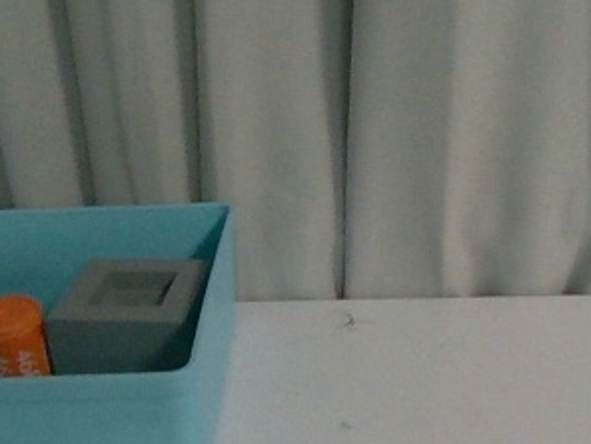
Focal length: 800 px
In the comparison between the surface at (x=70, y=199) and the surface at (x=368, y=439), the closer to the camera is the surface at (x=368, y=439).
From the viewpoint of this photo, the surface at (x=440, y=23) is 22.4 inches away.
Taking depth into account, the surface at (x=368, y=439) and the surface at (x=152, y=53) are 12.3 inches apart.
